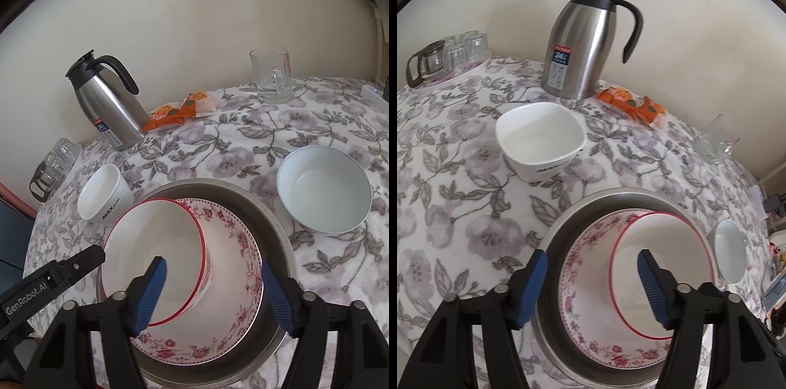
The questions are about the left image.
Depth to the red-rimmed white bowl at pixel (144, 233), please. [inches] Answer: 8
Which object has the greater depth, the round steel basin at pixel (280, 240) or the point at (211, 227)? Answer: point at (211, 227)
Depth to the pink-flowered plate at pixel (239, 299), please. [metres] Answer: 0.15
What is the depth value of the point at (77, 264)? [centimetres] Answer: 12
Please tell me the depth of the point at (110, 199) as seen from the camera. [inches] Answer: 11
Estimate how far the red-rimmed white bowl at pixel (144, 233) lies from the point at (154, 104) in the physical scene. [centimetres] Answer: 48
